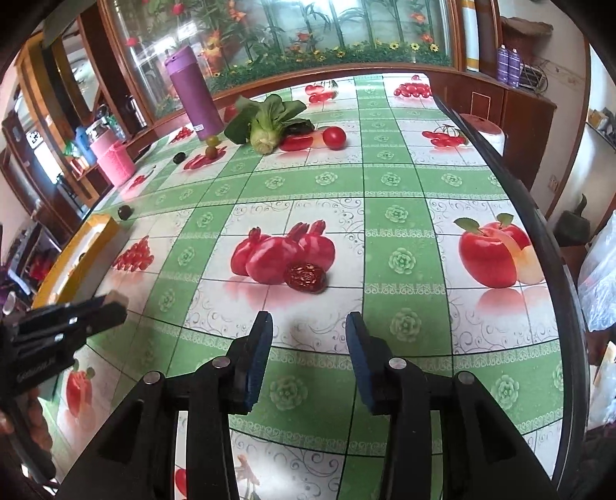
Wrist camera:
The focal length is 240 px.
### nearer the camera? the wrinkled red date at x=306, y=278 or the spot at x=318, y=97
The wrinkled red date at x=306, y=278.

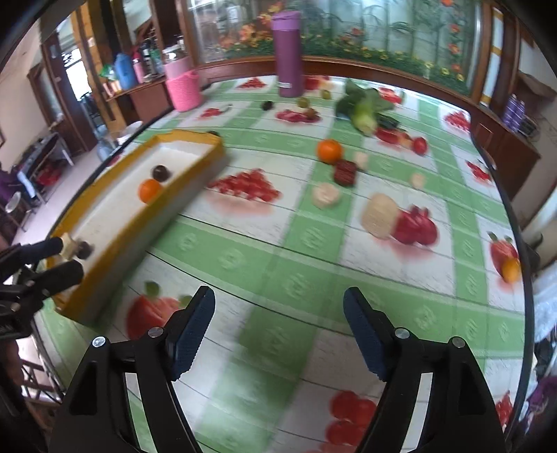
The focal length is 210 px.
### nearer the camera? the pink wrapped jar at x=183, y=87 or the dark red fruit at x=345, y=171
The dark red fruit.

